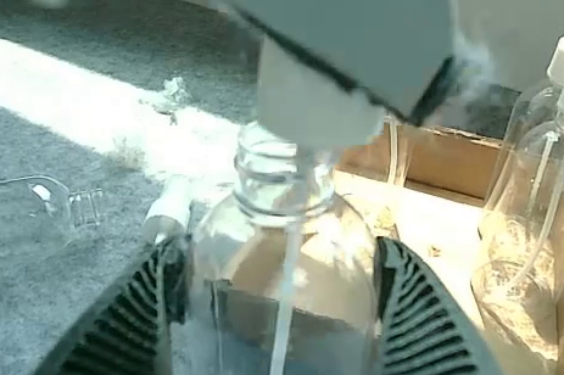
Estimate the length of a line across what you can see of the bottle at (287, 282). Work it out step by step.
True size ~ 3.6 cm
Edges: (192, 277), (374, 287)
Size in pixels = sqrt((374 - 192)**2 + (287 - 277)**2) = 182 px
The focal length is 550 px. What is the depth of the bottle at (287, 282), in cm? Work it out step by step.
Depth = focal length * true size / size in pixels = 550 * 3.6 / 182 = 10.9 cm
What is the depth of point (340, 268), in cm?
10.6
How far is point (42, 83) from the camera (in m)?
0.411
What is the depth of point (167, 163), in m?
0.342
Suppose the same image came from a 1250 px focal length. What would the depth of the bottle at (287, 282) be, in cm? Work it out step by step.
Depth = focal length * true size / size in pixels = 1250 * 3.6 / 182 = 24.7 cm
